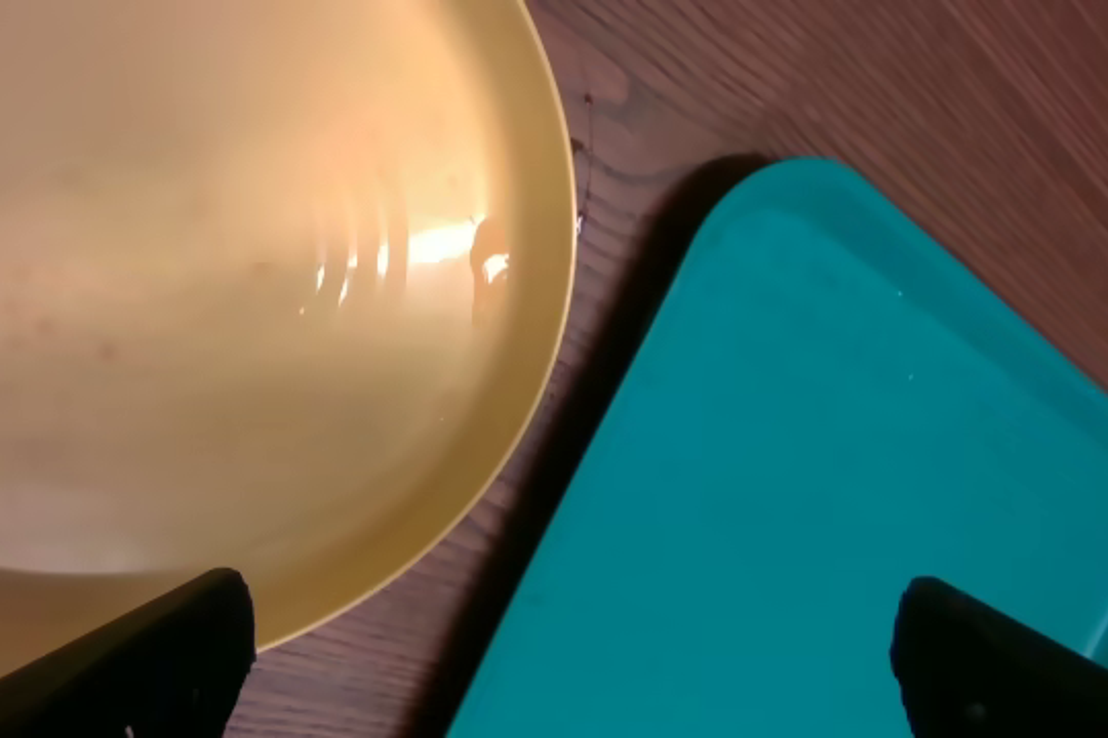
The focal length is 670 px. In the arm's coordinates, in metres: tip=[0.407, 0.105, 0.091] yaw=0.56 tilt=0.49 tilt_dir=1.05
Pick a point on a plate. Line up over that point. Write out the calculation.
Plate: at (179, 288)
Spot straight below the gripper: (421, 424)
Gap right in the image ≈ -0.052 m
Gap up in the image ≈ 0.037 m
Image right, in the arm's axes = (cos(yaw), sin(yaw)) = (cos(0.56), sin(0.56)) = (0.847, 0.531)
Image up, in the arm's axes = (-sin(yaw), cos(yaw)) = (-0.531, 0.847)
Move = gap right * image right + gap up * image up = -0.052 * (0.847, 0.531) + 0.037 * (-0.531, 0.847) = (-0.064, 0.004) m
Target = tip + move = (0.407, 0.105) + (-0.064, 0.004) = (0.343, 0.109) m
Distance to move = sqrt((-0.064)^2 + 0.004^2) = 0.064 m
Lined up before moving (within 0.02 m)? 0.064 >= 0.02, so no
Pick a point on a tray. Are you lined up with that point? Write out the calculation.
Tray: at (836, 452)
Spot straight below the gripper: (421, 424)
Gap right in the image ≈ 0.163 m
Gap up in the image ≈ -0.035 m
Image right, in the arm's axes = (cos(yaw), sin(yaw)) = (cos(0.56), sin(0.56)) = (0.847, 0.531)
Image up, in the arm's axes = (-sin(yaw), cos(yaw)) = (-0.531, 0.847)
Move = gap right * image right + gap up * image up = 0.163 * (0.847, 0.531) + (-0.035) * (-0.531, 0.847) = (0.157, 0.057) m
Target = tip + move = (0.407, 0.105) + (0.157, 0.057) = (0.564, 0.162) m
Distance to move = sqrt(0.157^2 + 0.057^2) = 0.167 m
Lined up (within 0.02 m)? 0.167 >= 0.02, so no
